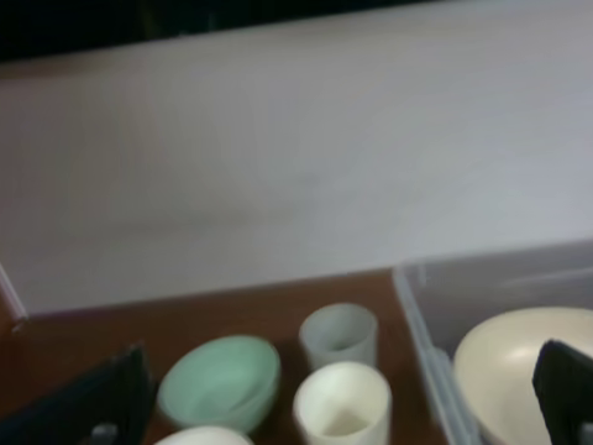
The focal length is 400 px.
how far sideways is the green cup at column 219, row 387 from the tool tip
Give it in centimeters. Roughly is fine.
15 cm to the left
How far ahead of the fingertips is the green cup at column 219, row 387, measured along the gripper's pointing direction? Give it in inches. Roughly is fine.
10 in
